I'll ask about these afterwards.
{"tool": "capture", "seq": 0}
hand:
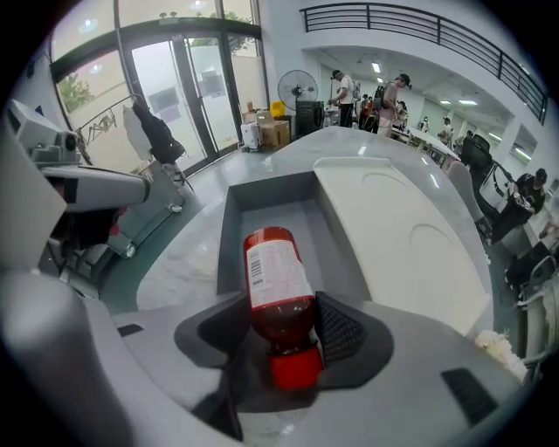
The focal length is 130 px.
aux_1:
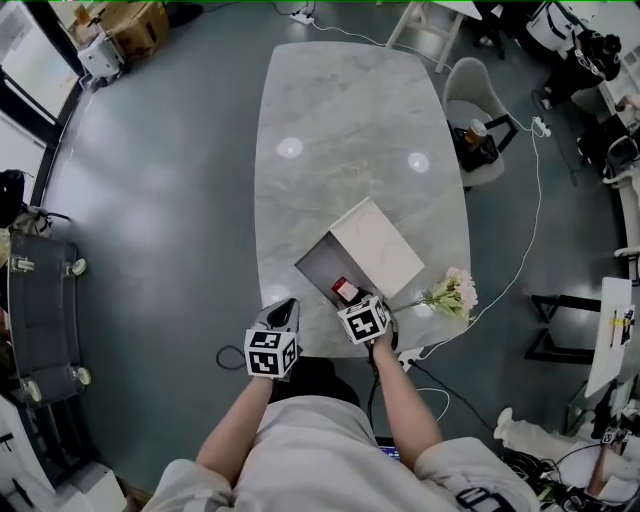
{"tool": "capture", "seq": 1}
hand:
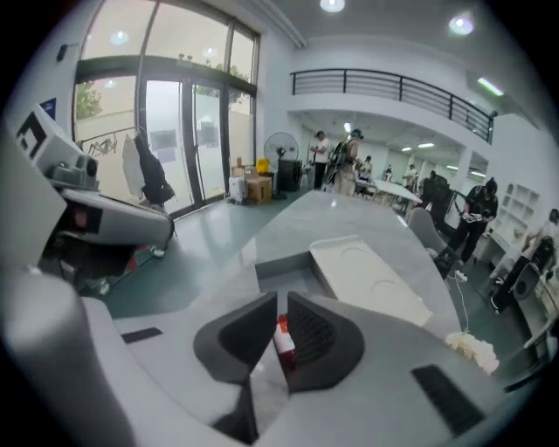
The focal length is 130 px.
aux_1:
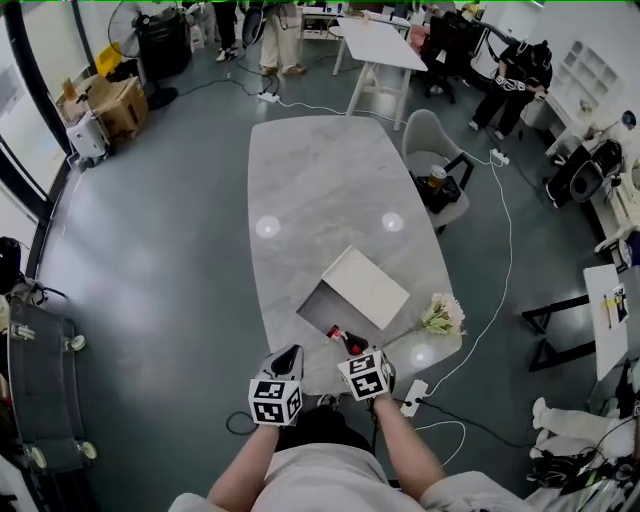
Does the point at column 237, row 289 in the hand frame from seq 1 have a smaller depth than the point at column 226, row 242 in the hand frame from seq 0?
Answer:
no
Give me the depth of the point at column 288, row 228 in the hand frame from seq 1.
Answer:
50.6 centimeters
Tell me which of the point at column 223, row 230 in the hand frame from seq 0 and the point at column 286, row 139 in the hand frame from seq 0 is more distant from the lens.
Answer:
the point at column 286, row 139 in the hand frame from seq 0
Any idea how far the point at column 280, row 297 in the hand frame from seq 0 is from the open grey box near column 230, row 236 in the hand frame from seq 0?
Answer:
12.0 centimeters
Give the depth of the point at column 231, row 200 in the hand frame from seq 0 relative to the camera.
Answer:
18.9 centimeters
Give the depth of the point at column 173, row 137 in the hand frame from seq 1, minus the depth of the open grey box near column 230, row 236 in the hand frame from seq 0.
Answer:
139.4 centimeters
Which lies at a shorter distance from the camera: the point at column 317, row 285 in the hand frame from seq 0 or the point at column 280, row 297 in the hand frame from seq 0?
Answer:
the point at column 280, row 297 in the hand frame from seq 0
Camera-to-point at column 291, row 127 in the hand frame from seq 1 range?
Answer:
374.4 centimeters
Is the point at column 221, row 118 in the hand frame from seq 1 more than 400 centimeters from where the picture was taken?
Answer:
no
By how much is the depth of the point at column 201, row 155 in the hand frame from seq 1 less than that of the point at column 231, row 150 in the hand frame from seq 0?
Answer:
34.2 centimeters
